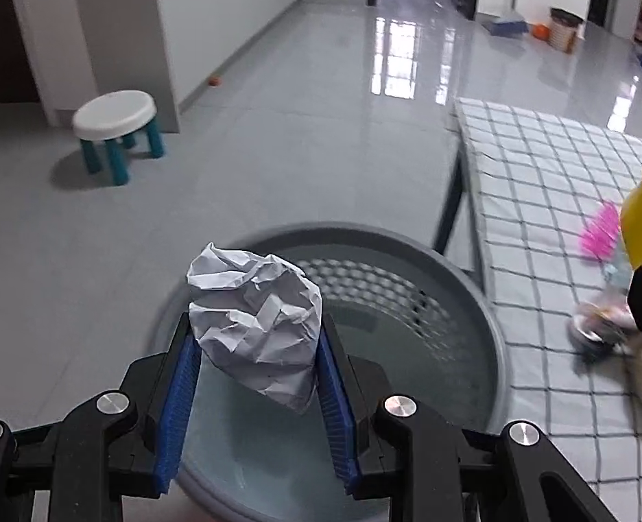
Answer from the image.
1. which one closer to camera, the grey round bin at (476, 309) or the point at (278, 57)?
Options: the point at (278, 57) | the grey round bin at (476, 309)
the grey round bin at (476, 309)
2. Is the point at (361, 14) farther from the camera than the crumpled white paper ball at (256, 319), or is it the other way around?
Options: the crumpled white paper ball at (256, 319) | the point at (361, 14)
the point at (361, 14)
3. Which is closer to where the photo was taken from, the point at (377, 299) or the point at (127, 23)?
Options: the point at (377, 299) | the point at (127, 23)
the point at (377, 299)
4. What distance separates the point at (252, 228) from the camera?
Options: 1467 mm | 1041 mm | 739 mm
1041 mm
